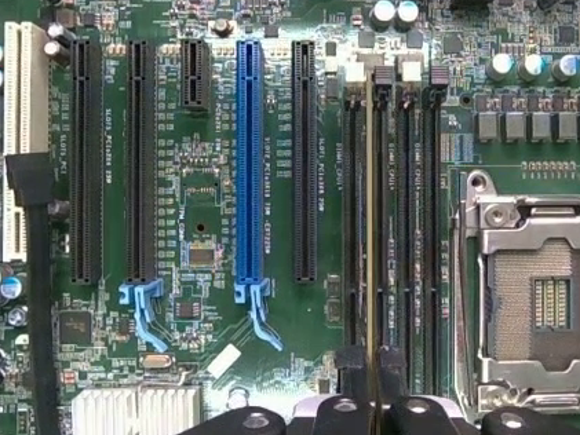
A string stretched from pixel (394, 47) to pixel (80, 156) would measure 125 millimetres.
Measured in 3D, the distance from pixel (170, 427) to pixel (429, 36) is 176 millimetres.
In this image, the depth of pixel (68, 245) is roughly 214 millimetres.
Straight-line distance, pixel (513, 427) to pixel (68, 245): 171 millimetres.
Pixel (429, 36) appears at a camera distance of 203 millimetres.
